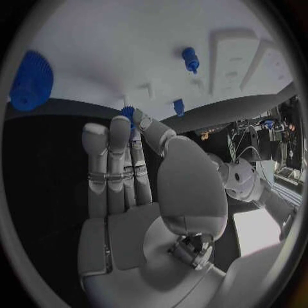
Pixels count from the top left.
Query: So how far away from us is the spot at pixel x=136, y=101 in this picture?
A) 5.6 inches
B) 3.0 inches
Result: A)
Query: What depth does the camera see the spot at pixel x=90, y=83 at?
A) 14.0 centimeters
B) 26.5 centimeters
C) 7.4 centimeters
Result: C)
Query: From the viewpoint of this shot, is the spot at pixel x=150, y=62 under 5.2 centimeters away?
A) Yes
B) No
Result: B)
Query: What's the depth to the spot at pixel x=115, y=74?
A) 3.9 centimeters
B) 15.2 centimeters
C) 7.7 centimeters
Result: C)
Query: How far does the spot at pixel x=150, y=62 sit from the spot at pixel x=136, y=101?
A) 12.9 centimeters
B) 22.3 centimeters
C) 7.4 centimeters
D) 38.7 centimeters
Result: C)
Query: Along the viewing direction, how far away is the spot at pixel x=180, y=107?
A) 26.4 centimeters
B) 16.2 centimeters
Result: B)
